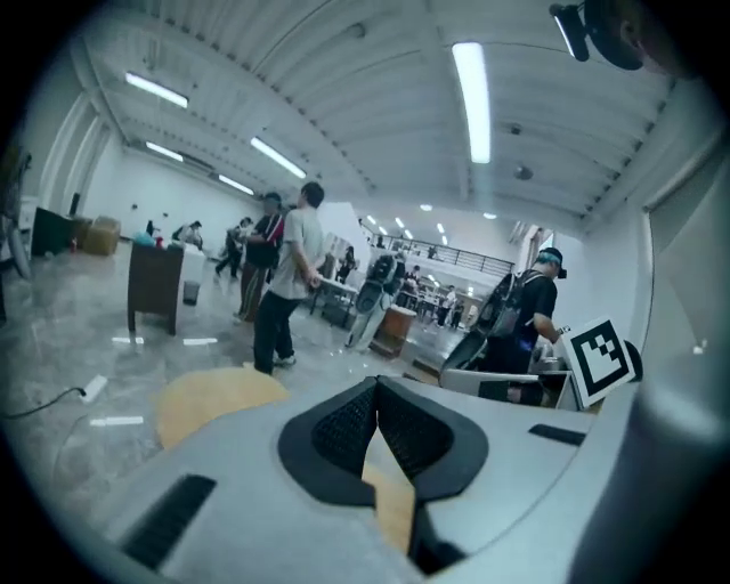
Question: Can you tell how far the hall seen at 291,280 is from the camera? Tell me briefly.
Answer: Approximately 1.14 m.

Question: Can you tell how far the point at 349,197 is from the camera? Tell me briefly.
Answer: Approximately 3.66 m.

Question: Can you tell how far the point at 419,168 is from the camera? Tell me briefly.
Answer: Approximately 2.31 m.

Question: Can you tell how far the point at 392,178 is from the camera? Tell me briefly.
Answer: Approximately 2.81 m.

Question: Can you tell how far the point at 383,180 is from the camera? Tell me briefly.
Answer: Approximately 2.98 m.

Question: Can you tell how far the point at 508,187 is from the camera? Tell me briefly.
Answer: Approximately 1.82 m.

